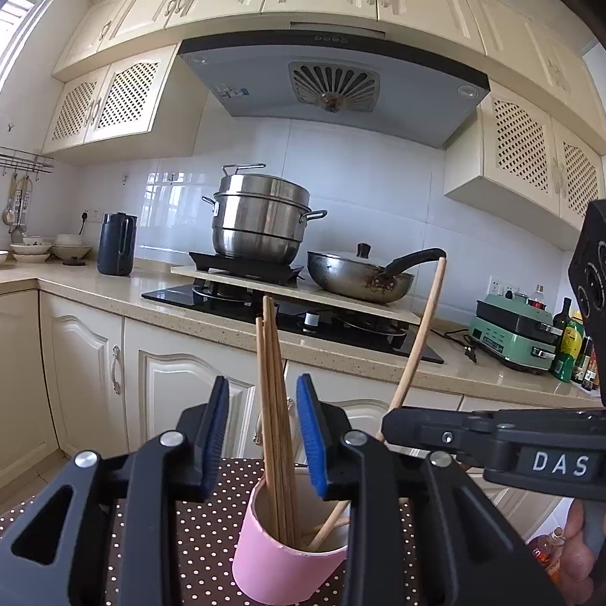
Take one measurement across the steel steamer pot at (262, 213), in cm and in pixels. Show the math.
Physical size ≈ 27.0 cm
Opposite edges: (216, 192), (299, 246)
Size in the image = sqrt((299 - 216)^2 + (246 - 192)^2) = 99 px
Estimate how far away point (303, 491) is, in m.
0.176
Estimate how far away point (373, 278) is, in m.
0.609
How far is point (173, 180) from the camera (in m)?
1.078
